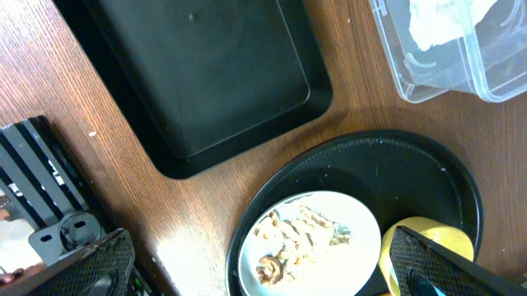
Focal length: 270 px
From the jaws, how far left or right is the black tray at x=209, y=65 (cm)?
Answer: 5.6 centimeters left
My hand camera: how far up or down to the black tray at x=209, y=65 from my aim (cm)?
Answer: 2.8 centimeters up
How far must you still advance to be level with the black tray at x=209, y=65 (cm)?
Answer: 21.4 centimeters
